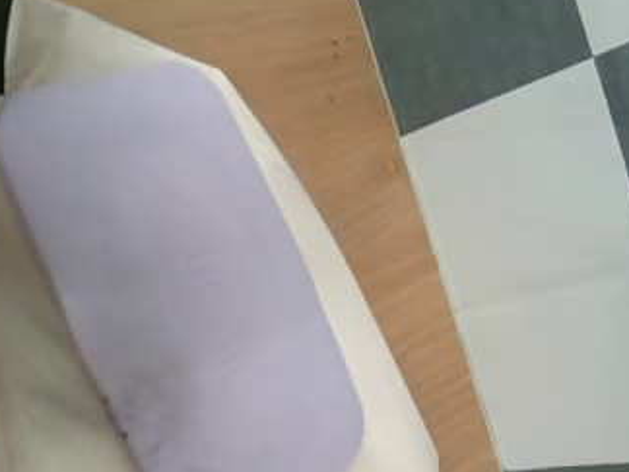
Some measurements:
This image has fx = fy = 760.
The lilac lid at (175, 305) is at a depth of 17.6 cm.
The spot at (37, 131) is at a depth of 16.4 cm.
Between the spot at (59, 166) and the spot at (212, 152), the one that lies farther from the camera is the spot at (212, 152).
